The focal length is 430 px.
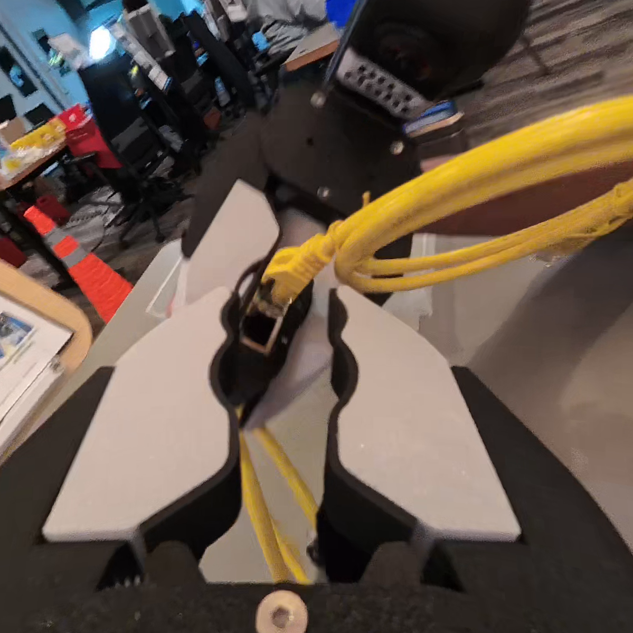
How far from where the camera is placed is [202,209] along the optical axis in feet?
0.557

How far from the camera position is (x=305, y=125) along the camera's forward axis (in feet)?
0.603

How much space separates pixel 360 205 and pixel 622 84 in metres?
2.387

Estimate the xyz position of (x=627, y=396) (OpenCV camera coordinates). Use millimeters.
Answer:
(211, 56, 309)

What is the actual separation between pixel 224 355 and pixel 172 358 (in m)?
0.012

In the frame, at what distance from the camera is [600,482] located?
0.278 metres

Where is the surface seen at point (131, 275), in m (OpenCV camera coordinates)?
(-1.192, -0.260, 2.606)

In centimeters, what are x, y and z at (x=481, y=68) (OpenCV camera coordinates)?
(4.7, -7.3, 13.1)

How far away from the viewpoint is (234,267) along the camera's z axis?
0.170 metres

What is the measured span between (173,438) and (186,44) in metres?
3.963

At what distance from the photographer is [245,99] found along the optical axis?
2.010 meters

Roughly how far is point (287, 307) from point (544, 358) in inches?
11.12

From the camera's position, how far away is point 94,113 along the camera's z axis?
2.336 meters

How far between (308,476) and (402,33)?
1.037ft

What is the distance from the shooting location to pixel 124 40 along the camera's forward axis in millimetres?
1647

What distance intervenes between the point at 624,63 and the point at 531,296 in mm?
2348

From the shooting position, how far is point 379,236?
0.111 metres

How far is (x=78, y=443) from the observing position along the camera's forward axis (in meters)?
0.072
